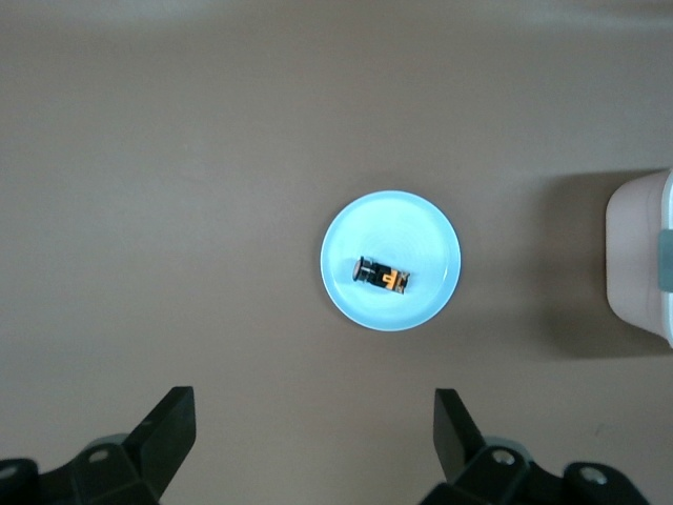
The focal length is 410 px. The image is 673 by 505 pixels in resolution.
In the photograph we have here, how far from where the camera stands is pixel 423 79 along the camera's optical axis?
21.50 inches

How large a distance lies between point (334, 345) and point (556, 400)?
1.062 ft

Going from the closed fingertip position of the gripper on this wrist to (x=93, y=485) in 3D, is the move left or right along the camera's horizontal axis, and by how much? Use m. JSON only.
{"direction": "left", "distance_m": 0.046}

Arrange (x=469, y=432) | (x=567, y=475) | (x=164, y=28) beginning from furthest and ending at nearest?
(x=164, y=28)
(x=469, y=432)
(x=567, y=475)

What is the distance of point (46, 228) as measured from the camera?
555 mm

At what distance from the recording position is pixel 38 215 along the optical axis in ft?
1.82

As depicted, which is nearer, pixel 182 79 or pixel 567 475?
pixel 567 475

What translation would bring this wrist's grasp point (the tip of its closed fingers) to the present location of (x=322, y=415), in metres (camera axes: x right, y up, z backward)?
(-0.014, -0.160, -0.407)

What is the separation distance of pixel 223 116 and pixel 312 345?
1.099 ft

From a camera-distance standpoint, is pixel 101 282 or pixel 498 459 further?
pixel 101 282

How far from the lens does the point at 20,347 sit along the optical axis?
56.4 cm

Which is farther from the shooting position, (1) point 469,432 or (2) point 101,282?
(2) point 101,282

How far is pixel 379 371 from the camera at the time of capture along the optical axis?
56.8 centimetres

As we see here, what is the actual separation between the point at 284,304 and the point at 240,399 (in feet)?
0.49

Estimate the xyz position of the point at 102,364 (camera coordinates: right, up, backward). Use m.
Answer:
(-0.332, -0.150, -0.565)

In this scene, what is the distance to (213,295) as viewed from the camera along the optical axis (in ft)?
1.84

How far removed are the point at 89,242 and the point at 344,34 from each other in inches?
17.60

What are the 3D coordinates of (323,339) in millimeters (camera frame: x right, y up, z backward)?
(-23, -114, -565)

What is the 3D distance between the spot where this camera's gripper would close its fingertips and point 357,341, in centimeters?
40.6

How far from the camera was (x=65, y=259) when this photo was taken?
557 mm

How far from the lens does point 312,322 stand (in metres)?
0.56

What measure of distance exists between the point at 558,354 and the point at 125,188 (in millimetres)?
642

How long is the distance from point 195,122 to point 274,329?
0.990ft

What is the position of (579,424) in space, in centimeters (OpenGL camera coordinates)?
(34.1, -23.8, -57.4)

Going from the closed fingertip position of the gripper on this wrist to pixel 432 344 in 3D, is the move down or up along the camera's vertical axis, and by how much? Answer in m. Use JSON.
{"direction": "down", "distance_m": 0.059}

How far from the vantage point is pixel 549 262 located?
22.07 inches

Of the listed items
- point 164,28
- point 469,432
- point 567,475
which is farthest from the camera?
point 164,28
